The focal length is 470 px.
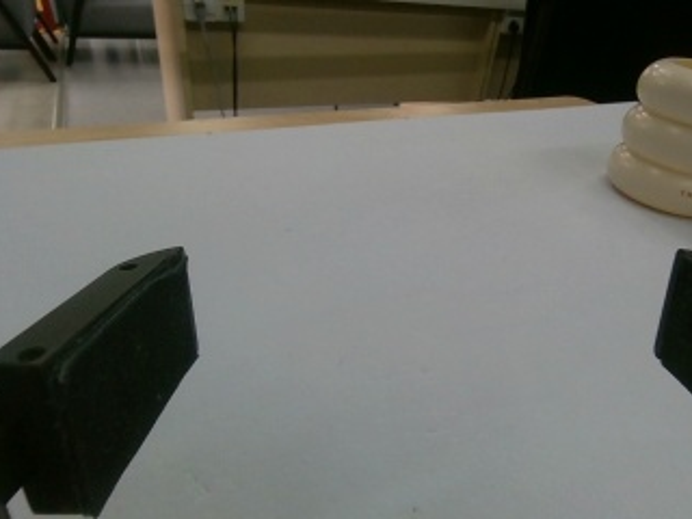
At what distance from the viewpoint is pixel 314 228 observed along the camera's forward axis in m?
0.292

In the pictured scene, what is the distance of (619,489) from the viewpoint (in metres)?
0.158

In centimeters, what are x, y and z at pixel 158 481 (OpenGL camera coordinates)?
(-6.0, -7.1, -15.4)

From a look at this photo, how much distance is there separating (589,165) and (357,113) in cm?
25.8

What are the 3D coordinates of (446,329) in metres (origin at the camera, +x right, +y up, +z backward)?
(0.048, -0.034, -0.222)

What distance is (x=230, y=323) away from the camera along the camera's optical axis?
21.7 cm

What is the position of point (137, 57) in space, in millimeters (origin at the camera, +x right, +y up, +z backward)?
(-1502, 1463, -3482)

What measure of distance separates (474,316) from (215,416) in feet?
0.421

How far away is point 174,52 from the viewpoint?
4.932ft

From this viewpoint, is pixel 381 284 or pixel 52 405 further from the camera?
pixel 381 284

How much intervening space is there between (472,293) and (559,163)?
0.234 meters

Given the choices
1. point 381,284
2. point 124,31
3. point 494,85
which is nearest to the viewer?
point 381,284

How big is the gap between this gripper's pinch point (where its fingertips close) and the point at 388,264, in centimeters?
15.2

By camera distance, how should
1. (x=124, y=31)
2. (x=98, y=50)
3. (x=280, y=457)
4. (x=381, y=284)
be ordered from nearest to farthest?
(x=280, y=457), (x=381, y=284), (x=124, y=31), (x=98, y=50)

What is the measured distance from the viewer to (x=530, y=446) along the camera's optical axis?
0.171 meters

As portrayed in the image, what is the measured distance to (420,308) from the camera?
0.234m

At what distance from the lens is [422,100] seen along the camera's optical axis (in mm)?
1871

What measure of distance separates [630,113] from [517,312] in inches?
8.85

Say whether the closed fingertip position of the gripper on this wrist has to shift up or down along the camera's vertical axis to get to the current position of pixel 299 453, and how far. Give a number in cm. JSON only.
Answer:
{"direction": "down", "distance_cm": 6.5}

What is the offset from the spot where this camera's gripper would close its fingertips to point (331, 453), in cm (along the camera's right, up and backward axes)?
(-2.2, -6.6, -5.4)

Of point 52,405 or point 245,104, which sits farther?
point 245,104

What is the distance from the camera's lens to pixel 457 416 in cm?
18.0

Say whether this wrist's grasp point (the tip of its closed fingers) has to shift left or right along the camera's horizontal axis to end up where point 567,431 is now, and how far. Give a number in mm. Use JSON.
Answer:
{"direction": "right", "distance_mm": 69}

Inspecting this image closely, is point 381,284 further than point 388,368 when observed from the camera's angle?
Yes

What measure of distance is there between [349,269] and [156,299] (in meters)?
0.179

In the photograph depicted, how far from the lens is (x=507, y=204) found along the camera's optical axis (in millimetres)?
337

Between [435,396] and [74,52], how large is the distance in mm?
3988
